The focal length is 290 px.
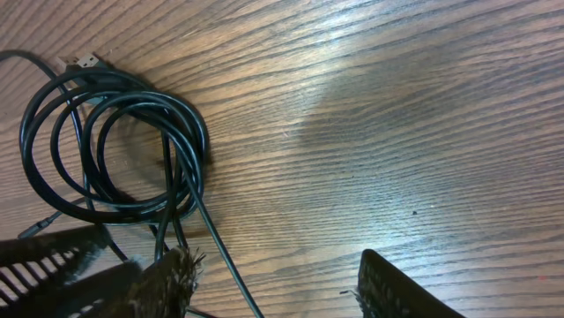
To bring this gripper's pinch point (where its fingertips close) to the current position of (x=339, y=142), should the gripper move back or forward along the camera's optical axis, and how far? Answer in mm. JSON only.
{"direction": "forward", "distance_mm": 79}

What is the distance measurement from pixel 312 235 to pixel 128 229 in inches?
7.02

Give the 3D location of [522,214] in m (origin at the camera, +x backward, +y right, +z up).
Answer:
(-0.156, 0.133, -0.031)

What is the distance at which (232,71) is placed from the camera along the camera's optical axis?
0.18 metres

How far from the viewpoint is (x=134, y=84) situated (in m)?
0.20

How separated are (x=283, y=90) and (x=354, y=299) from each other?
0.16 metres

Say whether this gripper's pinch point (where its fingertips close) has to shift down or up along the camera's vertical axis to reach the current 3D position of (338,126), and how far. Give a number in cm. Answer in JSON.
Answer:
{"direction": "up", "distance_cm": 5.3}

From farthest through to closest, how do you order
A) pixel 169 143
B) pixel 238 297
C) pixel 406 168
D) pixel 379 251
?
pixel 238 297
pixel 169 143
pixel 379 251
pixel 406 168

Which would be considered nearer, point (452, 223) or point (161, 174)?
point (452, 223)

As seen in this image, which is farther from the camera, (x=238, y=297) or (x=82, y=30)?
(x=238, y=297)

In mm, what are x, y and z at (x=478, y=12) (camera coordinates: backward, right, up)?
(-131, 92, 67)

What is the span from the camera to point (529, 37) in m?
0.13

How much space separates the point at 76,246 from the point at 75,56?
143 millimetres

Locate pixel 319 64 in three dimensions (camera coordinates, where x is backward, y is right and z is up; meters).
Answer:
(-0.162, 0.023, 0.053)

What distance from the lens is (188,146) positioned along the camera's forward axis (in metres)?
0.20

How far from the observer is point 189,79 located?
0.19m

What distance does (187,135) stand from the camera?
19.8 cm

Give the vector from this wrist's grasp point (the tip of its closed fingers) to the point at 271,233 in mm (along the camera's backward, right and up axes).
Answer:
(-120, -6, -22)

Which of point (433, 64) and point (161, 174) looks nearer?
point (433, 64)

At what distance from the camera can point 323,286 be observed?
0.22 meters

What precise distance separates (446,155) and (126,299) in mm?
161

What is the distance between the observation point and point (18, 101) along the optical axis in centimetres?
25.4

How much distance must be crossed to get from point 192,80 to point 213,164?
60 millimetres

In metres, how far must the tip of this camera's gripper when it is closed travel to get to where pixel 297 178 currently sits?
0.10

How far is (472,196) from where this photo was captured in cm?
16.1

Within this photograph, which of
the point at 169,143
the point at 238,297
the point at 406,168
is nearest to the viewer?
the point at 406,168

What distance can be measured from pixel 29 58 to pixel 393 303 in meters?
0.30
